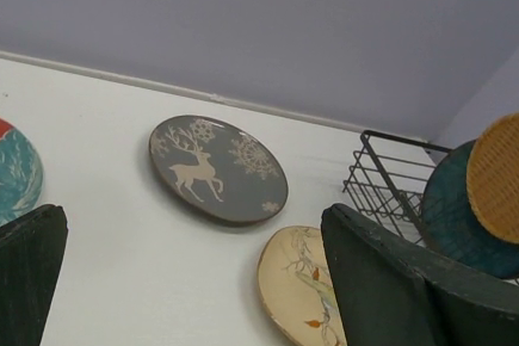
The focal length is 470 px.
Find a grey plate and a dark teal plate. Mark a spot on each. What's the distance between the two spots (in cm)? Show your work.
Grey plate: at (210, 162), depth ≈ 67.6 cm
Dark teal plate: at (459, 236), depth ≈ 67.8 cm
Gap in the image plane ≈ 38.0 cm
Depth gap = 67.8 − 67.6 = 0.2 cm
Distance = √(gap in the image plane² + depth gap²) = √(38.0² + 0.2²) = 38.0 cm
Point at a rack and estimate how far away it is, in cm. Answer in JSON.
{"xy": [393, 190], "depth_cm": 65.9}
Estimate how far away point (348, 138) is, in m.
0.92
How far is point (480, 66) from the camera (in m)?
0.94
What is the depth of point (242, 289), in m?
0.54
